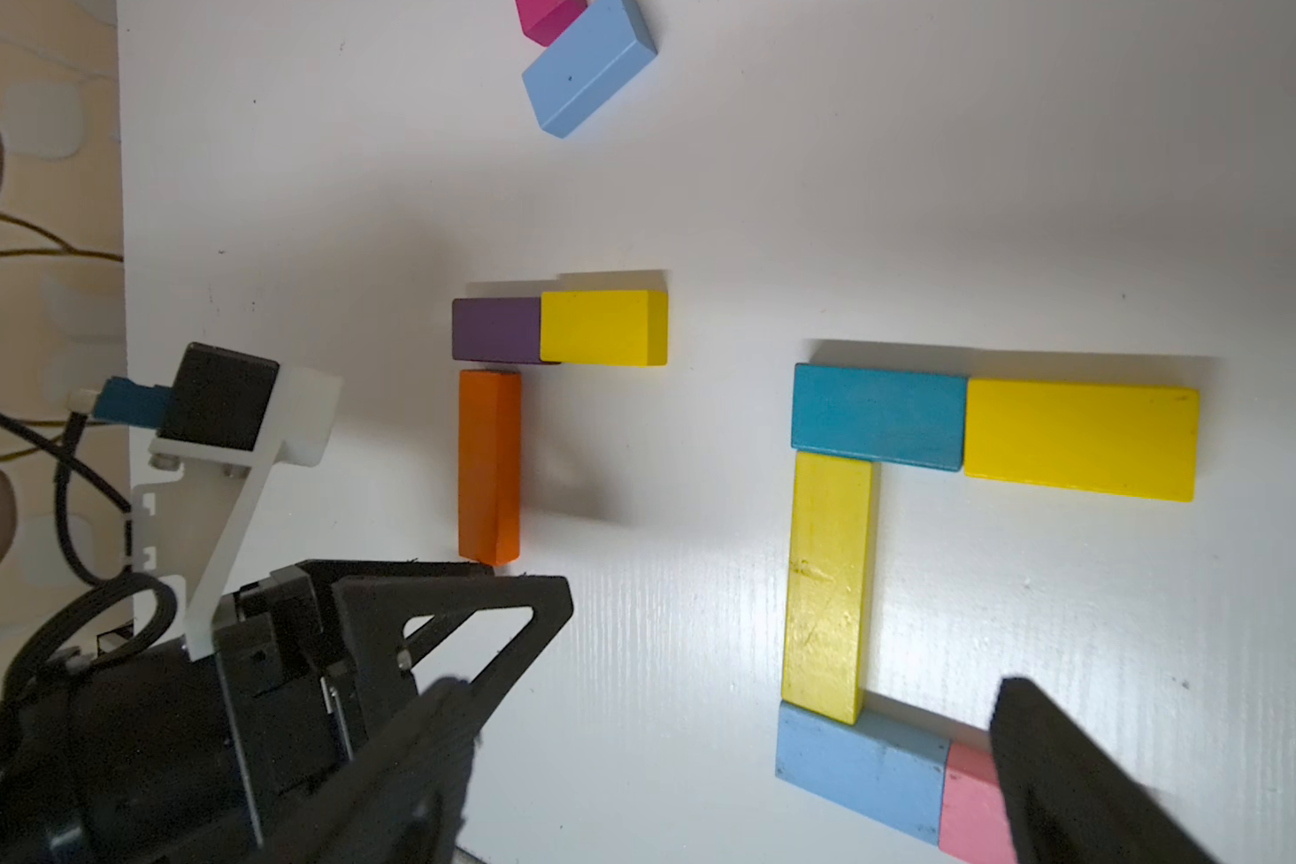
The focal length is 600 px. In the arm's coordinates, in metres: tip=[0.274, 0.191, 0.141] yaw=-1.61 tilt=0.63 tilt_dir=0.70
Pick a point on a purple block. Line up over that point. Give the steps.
Purple block: at (498, 329)
Spot straight below the gripper: (890, 532)
Offset right in the image ≈ -0.181 m
Offset up in the image ≈ 0.073 m
Image right, in the arm's axes = (cos(yaw), sin(yaw)) = (cos(-1.61), sin(-1.61)) = (-0.039, -0.999)
Image up, in the arm's axes = (-sin(yaw), cos(yaw)) = (0.999, -0.039)
Move = offset right × image right + offset up × image up = -0.181 × (-0.039, -0.999) + 0.073 × (0.999, -0.039) = (0.080, 0.178) m
Goal = tip + move = (0.274, 0.191) + (0.080, 0.178) = (0.354, 0.369) m
Length of the move = √(0.080² + 0.178²) = 0.195 m
Lined up already (within 0.02 m)? 0.195 ≥ 0.02, so no
